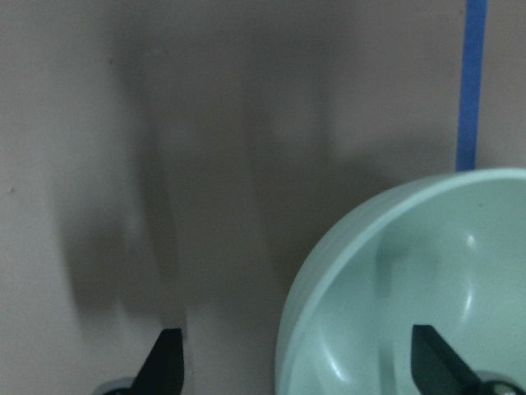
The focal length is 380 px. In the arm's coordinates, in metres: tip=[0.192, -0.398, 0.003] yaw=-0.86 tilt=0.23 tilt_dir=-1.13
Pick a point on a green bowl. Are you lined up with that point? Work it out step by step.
Green bowl: at (430, 253)
Going straight down, the gripper lands at: (294, 335)
Gap right in the picture ≈ 0.064 m
Gap up in the picture ≈ 0.030 m
Picture right, in the arm's axes = (cos(yaw), sin(yaw)) = (cos(-0.86), sin(-0.86)) = (0.652, -0.758)
Picture up, in the arm's axes = (-sin(yaw), cos(yaw)) = (0.758, 0.652)
Move = gap right × picture right + gap up × picture up = 0.064 × (0.652, -0.758) + 0.030 × (0.758, 0.652) = (0.064, -0.029) m
Goal = tip + move = (0.192, -0.398) + (0.064, -0.029) = (0.256, -0.427) m
Length of the move = √(0.064² + (-0.029)²) = 0.070 m
Lined up (within 0.02 m)? 0.070 ≥ 0.02, so no
